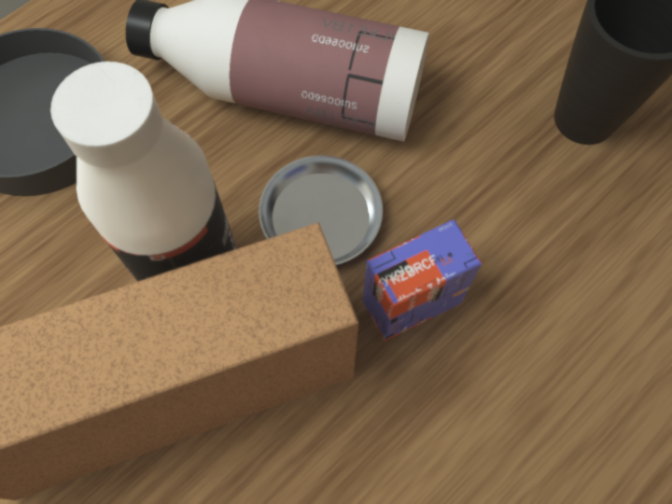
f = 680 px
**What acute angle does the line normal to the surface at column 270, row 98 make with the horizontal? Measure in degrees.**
~6°

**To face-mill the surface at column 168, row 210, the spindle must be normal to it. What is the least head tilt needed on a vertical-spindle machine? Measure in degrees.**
~71°

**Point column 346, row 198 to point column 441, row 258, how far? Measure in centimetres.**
~8.6 cm

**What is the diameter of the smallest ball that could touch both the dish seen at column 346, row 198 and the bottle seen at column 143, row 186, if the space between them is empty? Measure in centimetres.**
~1.6 cm

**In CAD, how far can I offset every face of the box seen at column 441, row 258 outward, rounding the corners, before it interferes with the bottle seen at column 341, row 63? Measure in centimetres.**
~6.3 cm

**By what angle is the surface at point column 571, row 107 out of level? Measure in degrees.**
~83°

